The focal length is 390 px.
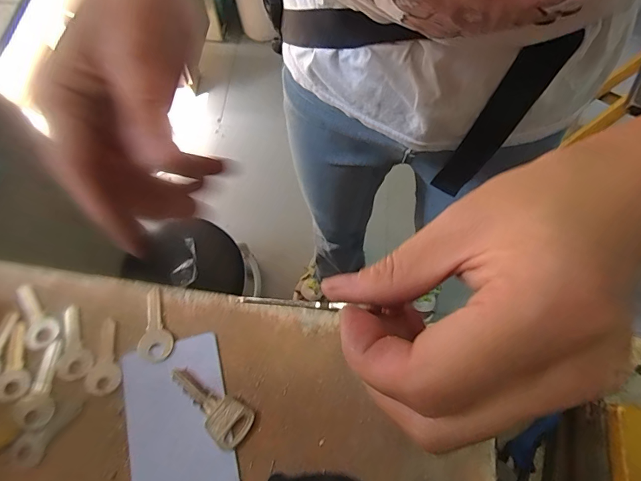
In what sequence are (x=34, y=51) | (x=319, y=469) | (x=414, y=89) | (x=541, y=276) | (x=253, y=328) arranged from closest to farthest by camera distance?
(x=541, y=276) < (x=319, y=469) < (x=253, y=328) < (x=414, y=89) < (x=34, y=51)

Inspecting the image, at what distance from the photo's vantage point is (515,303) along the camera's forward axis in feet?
0.28

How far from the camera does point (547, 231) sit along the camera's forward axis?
0.317ft

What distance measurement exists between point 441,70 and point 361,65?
0.219 ft

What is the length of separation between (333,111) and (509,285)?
1.210 ft

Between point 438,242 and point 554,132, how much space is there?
36.2 cm

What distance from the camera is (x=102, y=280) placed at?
242 mm

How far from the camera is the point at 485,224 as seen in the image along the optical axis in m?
0.11

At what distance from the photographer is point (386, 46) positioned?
1.030 feet

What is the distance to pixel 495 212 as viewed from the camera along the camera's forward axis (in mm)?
115

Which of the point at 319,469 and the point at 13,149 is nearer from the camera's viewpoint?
the point at 319,469

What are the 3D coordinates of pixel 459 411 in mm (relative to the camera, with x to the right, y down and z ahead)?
(33, 41, 93)

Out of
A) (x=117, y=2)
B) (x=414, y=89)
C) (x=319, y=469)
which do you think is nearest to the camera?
(x=117, y=2)

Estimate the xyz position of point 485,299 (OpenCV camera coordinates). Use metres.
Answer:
(0.039, 0.014, 0.092)

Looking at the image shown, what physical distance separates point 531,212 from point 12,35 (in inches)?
26.88

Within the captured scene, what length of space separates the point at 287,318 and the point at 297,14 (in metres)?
0.29

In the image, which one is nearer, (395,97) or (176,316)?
(176,316)

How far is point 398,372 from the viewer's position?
0.09m

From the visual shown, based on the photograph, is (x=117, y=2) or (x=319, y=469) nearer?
(x=117, y=2)

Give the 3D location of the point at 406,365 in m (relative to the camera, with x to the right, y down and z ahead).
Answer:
(0.021, 0.030, 0.093)

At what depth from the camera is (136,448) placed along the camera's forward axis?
8.13 inches

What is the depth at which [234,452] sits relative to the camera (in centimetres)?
20.8

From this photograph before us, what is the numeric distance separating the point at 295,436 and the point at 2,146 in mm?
620
